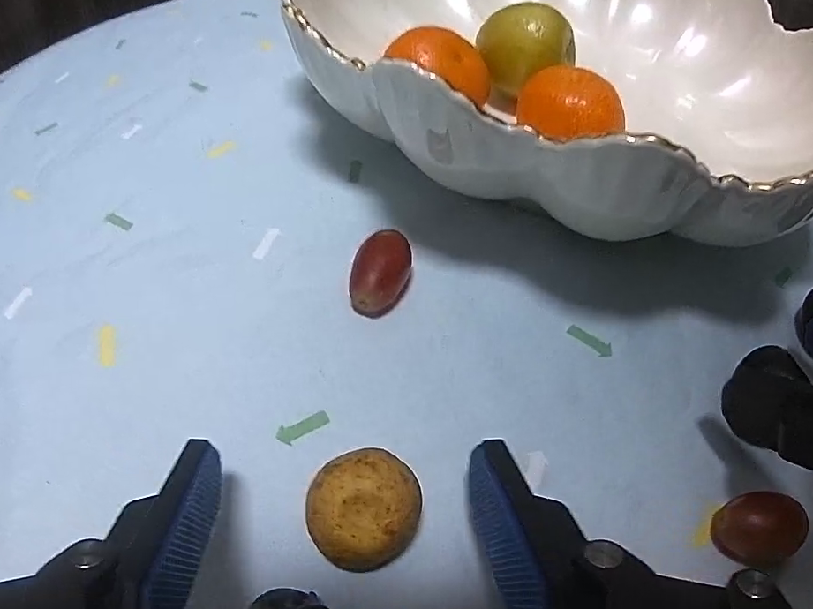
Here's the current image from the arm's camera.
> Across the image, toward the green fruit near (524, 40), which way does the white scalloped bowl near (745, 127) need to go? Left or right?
Left.
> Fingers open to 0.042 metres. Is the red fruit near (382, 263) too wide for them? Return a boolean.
False
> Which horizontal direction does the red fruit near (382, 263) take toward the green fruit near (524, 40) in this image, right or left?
Right.
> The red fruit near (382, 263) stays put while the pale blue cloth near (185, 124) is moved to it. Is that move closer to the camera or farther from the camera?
Closer.
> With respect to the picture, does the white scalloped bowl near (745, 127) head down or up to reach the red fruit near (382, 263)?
Down.
